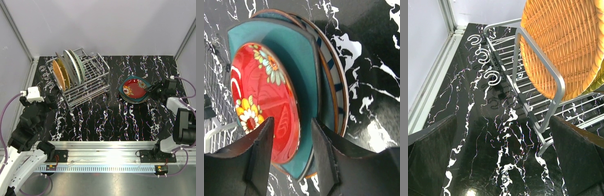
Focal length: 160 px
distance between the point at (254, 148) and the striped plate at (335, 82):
8.9 cm
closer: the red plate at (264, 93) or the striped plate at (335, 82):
The striped plate
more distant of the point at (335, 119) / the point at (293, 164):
The point at (293, 164)
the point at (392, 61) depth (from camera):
15.3 cm
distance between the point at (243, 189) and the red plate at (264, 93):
15.0 cm
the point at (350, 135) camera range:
20.0 cm
